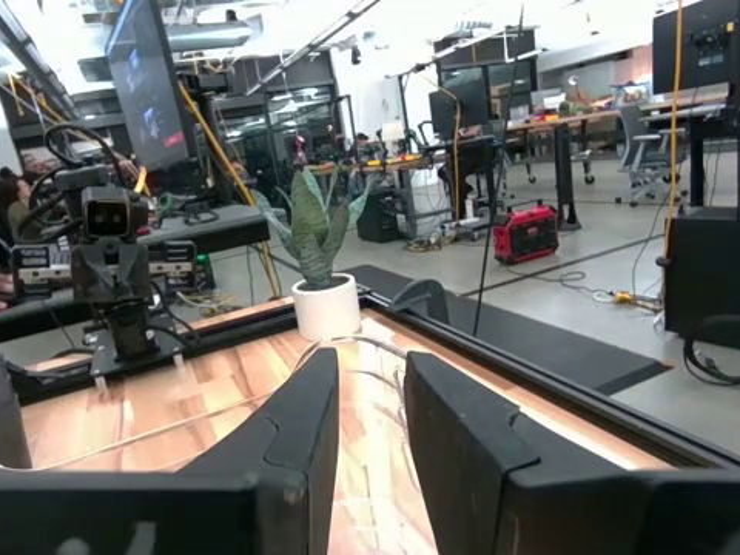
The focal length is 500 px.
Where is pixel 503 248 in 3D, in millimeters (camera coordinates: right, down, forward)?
(943, -205, 3666)

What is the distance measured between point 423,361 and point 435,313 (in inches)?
26.87

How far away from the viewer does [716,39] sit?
2456 mm

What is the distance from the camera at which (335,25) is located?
16.404 feet

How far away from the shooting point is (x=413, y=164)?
429.1cm

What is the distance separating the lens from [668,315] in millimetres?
2424

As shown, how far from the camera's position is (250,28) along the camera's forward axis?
4.803 meters

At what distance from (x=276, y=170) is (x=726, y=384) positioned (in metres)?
4.158

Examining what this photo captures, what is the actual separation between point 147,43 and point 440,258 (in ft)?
10.438

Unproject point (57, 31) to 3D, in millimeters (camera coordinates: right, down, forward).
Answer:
(-2543, -2007, 3851)

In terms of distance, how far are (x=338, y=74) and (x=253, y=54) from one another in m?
0.900

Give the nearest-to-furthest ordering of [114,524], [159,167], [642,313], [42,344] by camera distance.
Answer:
[114,524] → [42,344] → [159,167] → [642,313]

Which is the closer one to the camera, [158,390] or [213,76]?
[158,390]

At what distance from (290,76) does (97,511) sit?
562.1 centimetres

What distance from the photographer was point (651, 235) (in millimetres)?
3951

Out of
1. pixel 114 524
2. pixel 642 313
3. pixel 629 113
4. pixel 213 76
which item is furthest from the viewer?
pixel 629 113

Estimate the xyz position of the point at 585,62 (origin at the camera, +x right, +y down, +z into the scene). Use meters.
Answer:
(2.051, -2.066, 4.953)

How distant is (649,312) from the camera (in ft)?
8.774

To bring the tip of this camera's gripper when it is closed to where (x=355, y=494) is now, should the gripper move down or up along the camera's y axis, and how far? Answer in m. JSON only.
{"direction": "down", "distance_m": 0.156}

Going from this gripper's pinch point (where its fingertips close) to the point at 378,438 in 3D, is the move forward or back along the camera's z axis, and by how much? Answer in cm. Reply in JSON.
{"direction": "forward", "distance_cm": 35.7}

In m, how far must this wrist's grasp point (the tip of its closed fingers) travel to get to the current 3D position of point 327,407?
0.033

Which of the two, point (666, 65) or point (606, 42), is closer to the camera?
point (666, 65)

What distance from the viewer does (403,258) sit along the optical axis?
4172 mm

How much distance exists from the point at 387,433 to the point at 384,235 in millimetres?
4380

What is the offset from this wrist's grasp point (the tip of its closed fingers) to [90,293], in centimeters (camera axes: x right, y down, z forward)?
(-28.2, -0.3, 36.8)

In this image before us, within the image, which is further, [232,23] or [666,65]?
[232,23]

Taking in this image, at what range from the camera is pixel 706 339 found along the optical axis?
228.2 cm
